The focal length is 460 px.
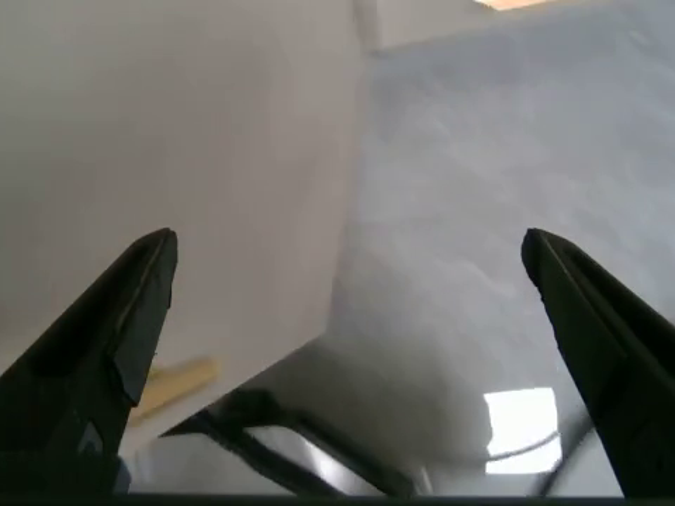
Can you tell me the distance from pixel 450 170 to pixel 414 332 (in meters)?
0.257

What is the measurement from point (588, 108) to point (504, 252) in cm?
25.0

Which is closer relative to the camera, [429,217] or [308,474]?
[308,474]

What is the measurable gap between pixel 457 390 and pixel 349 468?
221 mm

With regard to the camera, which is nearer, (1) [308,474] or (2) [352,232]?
(1) [308,474]

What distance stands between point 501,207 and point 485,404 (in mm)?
290

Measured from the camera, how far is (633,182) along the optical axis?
0.680 meters

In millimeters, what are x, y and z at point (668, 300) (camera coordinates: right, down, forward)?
(450, 64, 644)

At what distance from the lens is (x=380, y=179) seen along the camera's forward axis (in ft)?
2.446

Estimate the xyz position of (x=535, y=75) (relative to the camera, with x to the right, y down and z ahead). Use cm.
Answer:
(30.2, -27.3, 71.9)

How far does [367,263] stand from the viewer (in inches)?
28.87

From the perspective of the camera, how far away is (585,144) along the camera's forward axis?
2.294 ft

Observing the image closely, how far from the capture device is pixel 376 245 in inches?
28.94

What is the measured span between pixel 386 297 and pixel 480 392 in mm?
192

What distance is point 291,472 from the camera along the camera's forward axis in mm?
525

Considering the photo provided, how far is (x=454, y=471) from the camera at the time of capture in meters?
0.659

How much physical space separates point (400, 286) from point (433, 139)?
23.7 cm

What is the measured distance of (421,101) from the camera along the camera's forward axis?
0.745 m

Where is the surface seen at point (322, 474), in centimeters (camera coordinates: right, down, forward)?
(-1.8, 25.4, 52.7)

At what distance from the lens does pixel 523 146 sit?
2.338 feet
